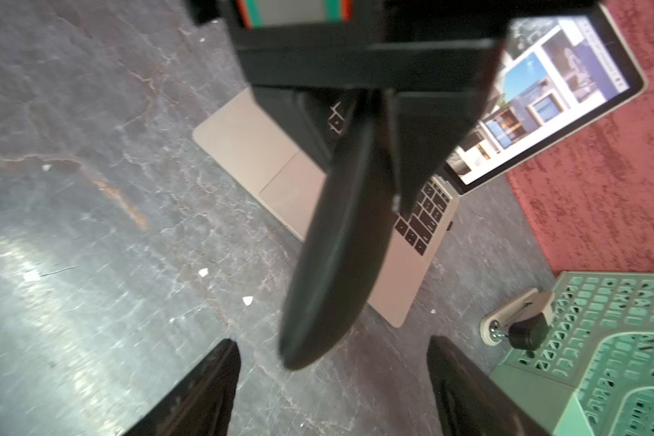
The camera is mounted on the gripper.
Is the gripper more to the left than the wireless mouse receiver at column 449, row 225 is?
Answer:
Yep
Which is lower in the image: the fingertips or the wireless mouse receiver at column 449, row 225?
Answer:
The fingertips
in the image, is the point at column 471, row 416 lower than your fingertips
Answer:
Yep
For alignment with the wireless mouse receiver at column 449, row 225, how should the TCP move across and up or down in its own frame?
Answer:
0.17 metres right, 0.09 metres down
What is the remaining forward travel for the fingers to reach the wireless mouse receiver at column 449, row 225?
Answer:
0.26 metres
